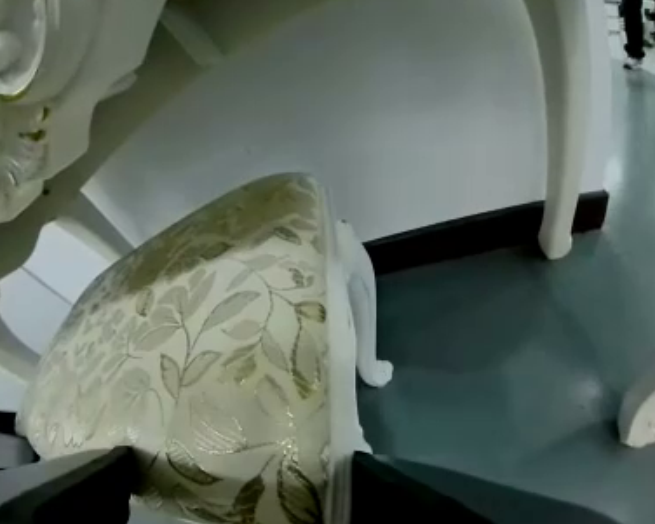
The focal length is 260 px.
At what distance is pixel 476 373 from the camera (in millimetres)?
456

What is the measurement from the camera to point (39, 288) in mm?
665

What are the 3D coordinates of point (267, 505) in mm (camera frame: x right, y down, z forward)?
(-13, 75, 59)

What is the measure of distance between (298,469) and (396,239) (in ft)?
2.016

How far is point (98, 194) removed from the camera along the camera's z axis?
471 millimetres

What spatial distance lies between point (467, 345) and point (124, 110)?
2.327 ft

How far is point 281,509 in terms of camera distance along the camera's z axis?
0.058 metres

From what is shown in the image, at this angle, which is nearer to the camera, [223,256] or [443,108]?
[223,256]

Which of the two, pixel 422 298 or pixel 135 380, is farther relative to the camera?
pixel 422 298

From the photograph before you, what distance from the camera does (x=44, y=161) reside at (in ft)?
0.211

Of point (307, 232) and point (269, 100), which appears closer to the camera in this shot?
point (307, 232)

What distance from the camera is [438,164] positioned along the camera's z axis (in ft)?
1.706

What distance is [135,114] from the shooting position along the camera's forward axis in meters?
0.307

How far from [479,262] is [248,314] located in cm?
66.7

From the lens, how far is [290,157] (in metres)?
0.498

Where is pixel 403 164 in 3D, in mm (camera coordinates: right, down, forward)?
(147, -184, 521)

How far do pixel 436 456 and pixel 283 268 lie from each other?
0.453m

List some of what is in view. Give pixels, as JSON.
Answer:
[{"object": "slim back leg", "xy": [573, 96]}]
